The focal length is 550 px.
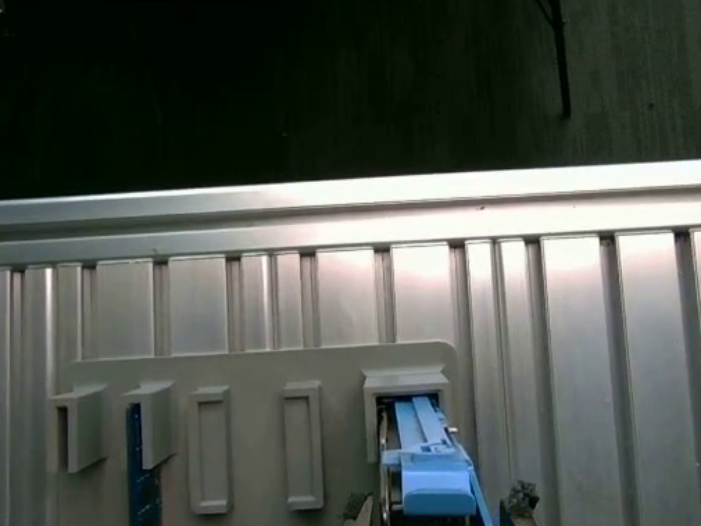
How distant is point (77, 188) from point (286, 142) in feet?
1.35

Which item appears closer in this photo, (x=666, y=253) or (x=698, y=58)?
(x=666, y=253)

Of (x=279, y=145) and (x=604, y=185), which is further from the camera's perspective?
(x=279, y=145)

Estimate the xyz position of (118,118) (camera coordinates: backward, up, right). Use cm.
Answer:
(-105.9, 27.6, -44.3)

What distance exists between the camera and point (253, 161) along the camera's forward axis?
1032 mm

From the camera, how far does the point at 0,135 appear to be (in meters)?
1.08

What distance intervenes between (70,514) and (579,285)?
284 mm

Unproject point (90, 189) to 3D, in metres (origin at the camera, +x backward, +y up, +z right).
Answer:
(-1.059, 0.140, -0.493)

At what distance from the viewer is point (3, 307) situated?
0.29m

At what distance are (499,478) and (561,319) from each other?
88 mm

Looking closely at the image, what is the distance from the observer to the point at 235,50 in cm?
104.7

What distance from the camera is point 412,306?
0.932 feet

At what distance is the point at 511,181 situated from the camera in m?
0.28

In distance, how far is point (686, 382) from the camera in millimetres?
278

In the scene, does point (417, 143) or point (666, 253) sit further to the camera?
point (417, 143)

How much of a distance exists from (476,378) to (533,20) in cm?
94.1

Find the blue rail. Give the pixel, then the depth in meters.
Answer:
(436,504), 0.125 meters

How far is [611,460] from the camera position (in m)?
0.28
